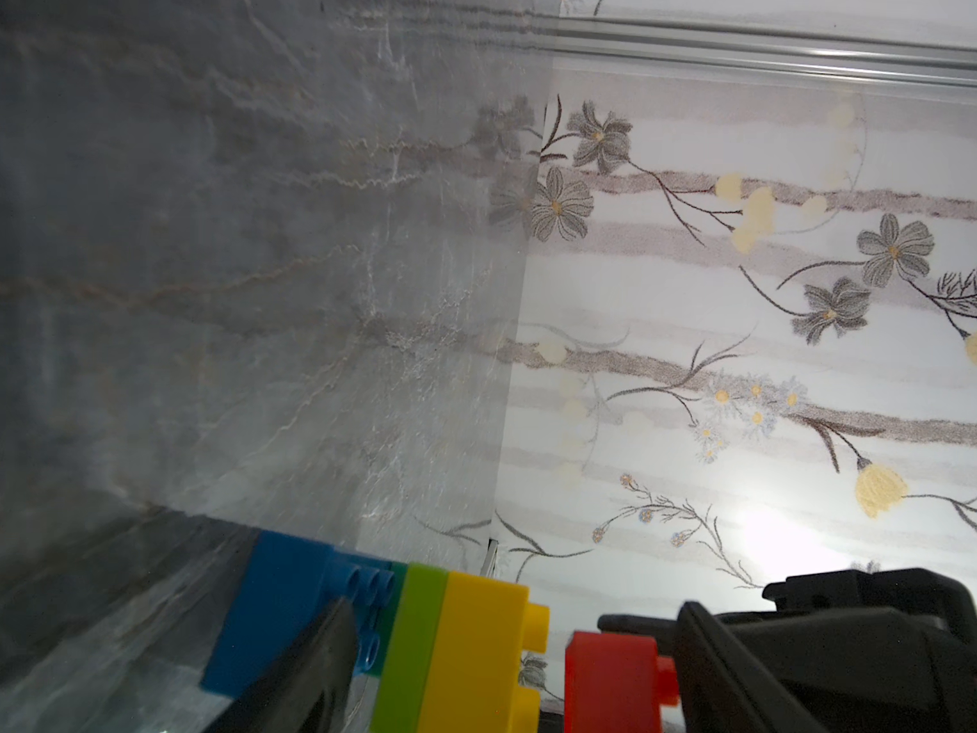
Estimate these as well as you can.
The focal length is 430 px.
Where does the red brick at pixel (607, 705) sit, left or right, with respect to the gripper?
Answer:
right
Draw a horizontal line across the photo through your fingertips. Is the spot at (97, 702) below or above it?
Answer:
below
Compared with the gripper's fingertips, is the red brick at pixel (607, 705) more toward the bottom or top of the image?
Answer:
bottom
